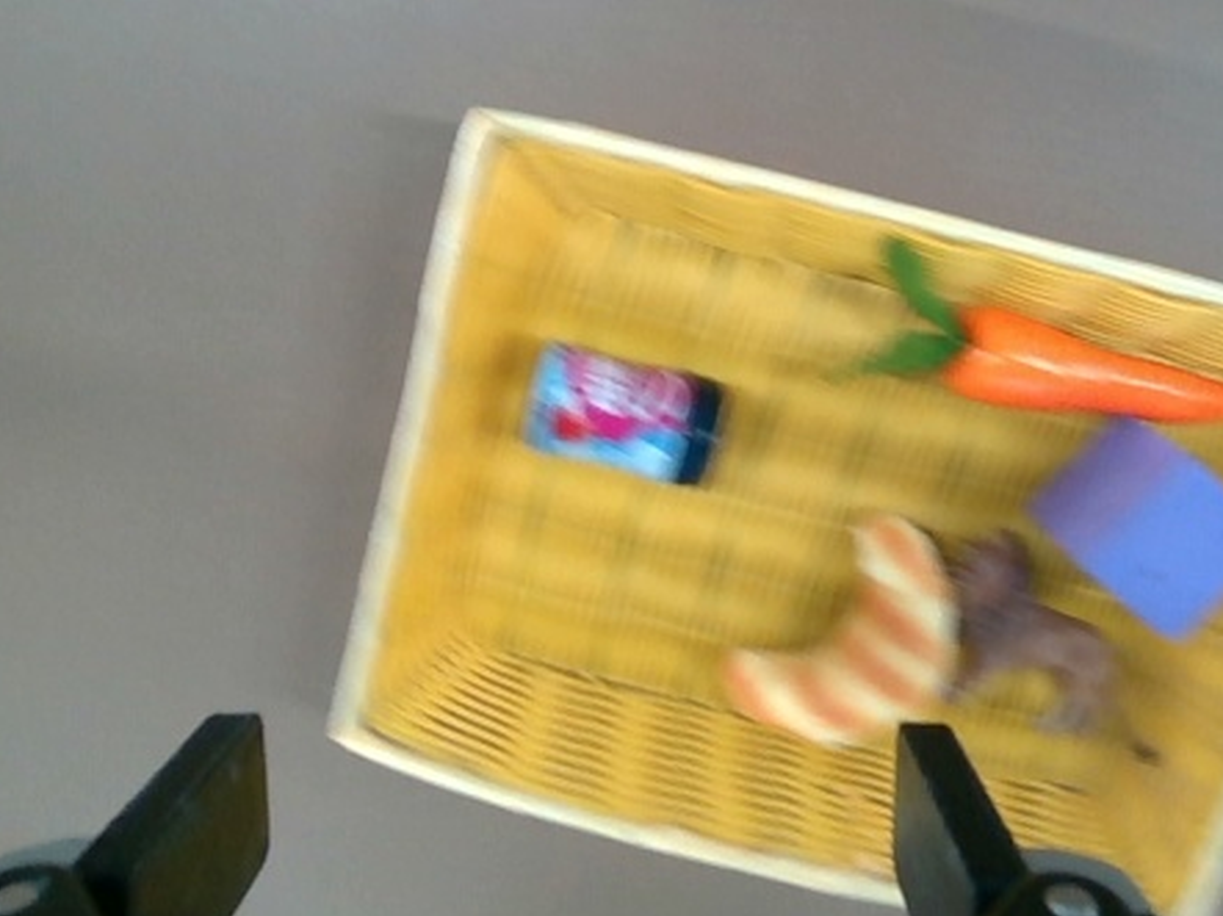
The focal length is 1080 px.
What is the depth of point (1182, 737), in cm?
48.3
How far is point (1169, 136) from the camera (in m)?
0.461
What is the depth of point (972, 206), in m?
0.467
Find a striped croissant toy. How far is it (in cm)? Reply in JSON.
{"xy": [886, 657], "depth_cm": 47.2}
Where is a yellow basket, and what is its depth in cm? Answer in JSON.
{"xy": [554, 607], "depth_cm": 50.3}
